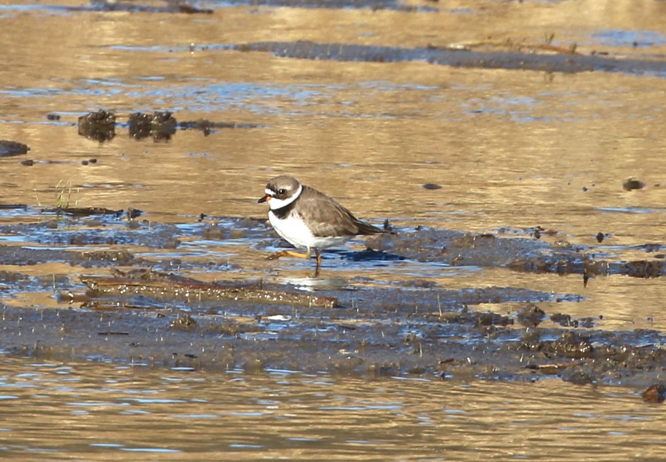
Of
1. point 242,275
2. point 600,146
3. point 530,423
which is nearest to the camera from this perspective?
point 530,423

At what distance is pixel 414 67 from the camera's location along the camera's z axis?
68.4 feet

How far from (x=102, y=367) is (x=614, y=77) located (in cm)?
1462

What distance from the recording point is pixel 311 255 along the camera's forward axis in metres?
10.0

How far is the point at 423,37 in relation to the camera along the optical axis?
2416cm

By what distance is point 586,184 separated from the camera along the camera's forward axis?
42.2 feet

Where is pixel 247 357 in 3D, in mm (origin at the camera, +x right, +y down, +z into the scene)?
(-449, 665, 7156)

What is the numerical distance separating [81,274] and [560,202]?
190 inches

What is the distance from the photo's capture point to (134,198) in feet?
38.3

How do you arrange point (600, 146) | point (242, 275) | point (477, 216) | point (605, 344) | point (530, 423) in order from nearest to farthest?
1. point (530, 423)
2. point (605, 344)
3. point (242, 275)
4. point (477, 216)
5. point (600, 146)

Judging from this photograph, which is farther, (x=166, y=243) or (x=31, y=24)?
(x=31, y=24)

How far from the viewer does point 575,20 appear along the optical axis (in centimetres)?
2656

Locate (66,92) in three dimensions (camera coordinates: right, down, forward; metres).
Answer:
(-3.45, -1.80, 17.61)

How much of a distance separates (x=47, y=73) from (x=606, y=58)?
860cm

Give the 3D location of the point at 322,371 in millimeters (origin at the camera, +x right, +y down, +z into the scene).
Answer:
(-56, 732, 7062)

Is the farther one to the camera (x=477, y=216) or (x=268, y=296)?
(x=477, y=216)

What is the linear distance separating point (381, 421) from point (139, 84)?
1279 cm

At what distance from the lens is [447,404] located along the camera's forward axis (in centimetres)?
656

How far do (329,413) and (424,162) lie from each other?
767cm

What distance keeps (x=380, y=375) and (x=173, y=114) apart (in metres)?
9.77

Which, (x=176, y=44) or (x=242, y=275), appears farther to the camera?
(x=176, y=44)

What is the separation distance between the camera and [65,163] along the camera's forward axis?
13234mm

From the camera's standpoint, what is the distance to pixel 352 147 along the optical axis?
47.7 ft
